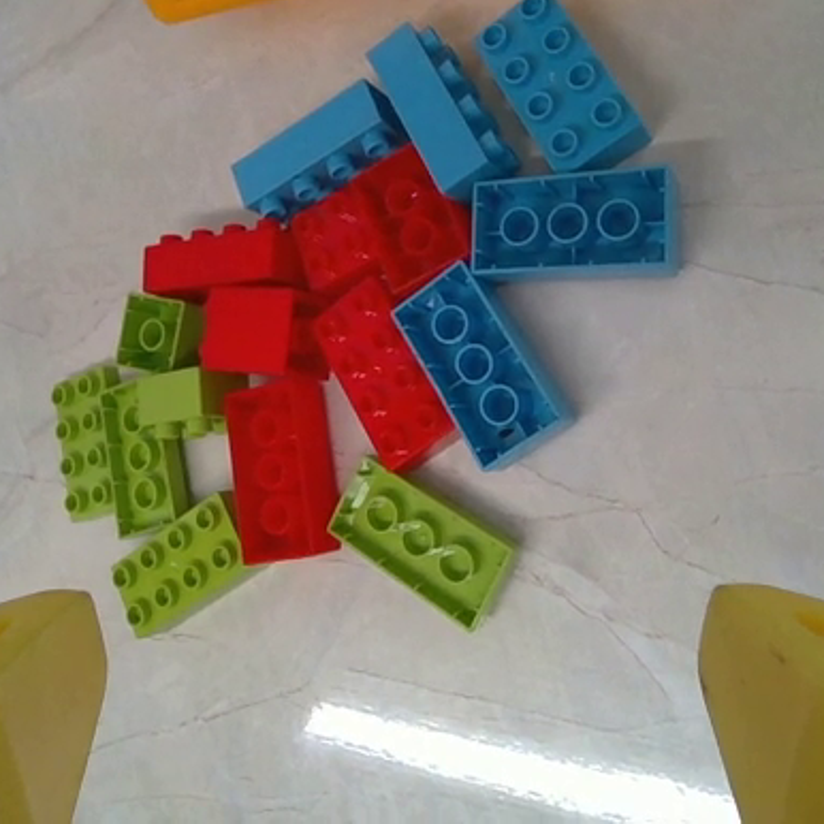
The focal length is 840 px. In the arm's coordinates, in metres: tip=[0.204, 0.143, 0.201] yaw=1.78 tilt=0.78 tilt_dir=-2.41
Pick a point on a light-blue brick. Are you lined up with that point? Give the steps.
Light-blue brick: at (573, 225)
Where the gripper would land if it went straight down: (668, 530)
Gap right in the image ≈ -0.020 m
Gap up in the image ≈ 0.097 m
Image right, in the arm's axes = (cos(yaw), sin(yaw)) = (cos(1.78), sin(1.78)) = (-0.208, 0.978)
Image up, in the arm's axes = (-sin(yaw), cos(yaw)) = (-0.978, -0.208)
Move = gap right × image right + gap up × image up = -0.020 × (-0.208, 0.978) + 0.097 × (-0.978, -0.208) = (-0.091, -0.040) m
Target = tip + move = (0.204, 0.143) + (-0.091, -0.040) = (0.113, 0.103) m
Length of the move = √((-0.091)² + (-0.040)²) = 0.099 m
Lined up (within 0.02 m)? 0.099 ≥ 0.02, so no
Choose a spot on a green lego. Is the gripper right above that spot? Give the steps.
Green lego: at (425, 545)
Where the gripper would land if it went straight down: (668, 530)
Gap right in the image ≈ -0.081 m
Gap up in the image ≈ -0.005 m
Image right, in the arm's axes = (cos(yaw), sin(yaw)) = (cos(1.78), sin(1.78)) = (-0.208, 0.978)
Image up, in the arm's axes = (-sin(yaw), cos(yaw)) = (-0.978, -0.208)
Move = gap right × image right + gap up × image up = -0.081 × (-0.208, 0.978) + (-0.005) × (-0.978, -0.208) = (0.022, -0.078) m
Target = tip + move = (0.204, 0.143) + (0.022, -0.078) = (0.226, 0.065) m
Length of the move = √(0.022² + (-0.078)²) = 0.081 m
Lined up (within 0.02 m)? 0.081 ≥ 0.02, so no
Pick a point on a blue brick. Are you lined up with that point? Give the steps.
Blue brick: at (568, 99)
Where the gripper would land if it went straight down: (668, 530)
Gap right in the image ≈ -0.018 m
Gap up in the image ≈ 0.139 m
Image right, in the arm's axes = (cos(yaw), sin(yaw)) = (cos(1.78), sin(1.78)) = (-0.208, 0.978)
Image up, in the arm's axes = (-sin(yaw), cos(yaw)) = (-0.978, -0.208)
Move = gap right × image right + gap up × image up = -0.018 × (-0.208, 0.978) + 0.139 × (-0.978, -0.208) = (-0.132, -0.047) m
Target = tip + move = (0.204, 0.143) + (-0.132, -0.047) = (0.072, 0.096) m
Length of the move = √((-0.132)² + (-0.047)²) = 0.140 m
Lined up (within 0.02 m)? 0.140 ≥ 0.02, so no
